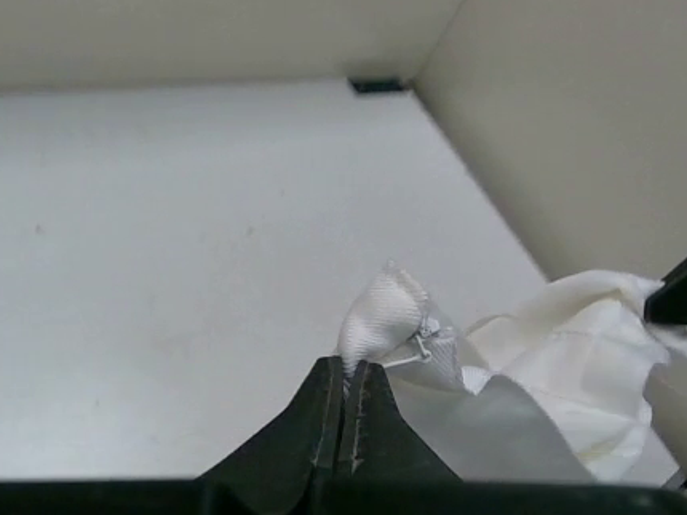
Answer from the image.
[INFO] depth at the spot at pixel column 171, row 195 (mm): 693
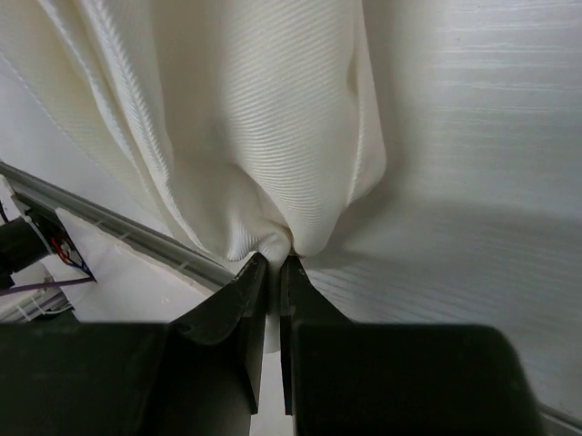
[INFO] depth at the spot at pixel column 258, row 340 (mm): 101
